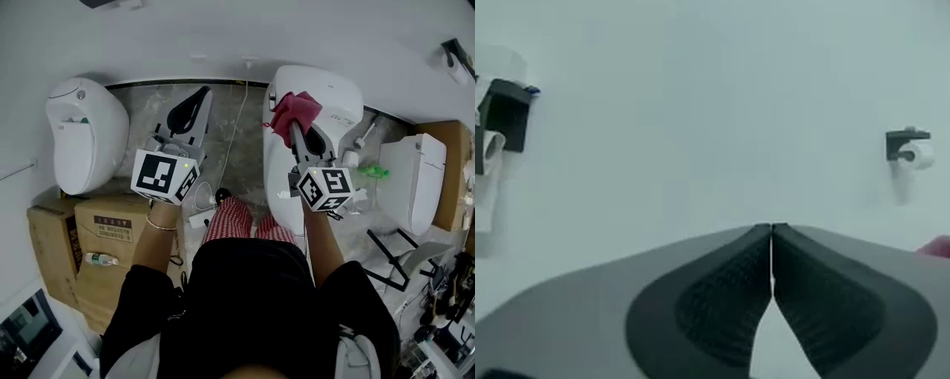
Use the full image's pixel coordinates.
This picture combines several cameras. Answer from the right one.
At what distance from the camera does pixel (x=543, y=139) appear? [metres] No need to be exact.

0.42 metres

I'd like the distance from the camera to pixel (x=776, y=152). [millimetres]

574 millimetres

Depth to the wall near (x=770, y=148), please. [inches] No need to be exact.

22 inches

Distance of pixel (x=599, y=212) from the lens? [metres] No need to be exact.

0.47 metres

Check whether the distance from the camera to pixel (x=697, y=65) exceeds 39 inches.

no

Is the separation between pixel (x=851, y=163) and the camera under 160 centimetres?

yes

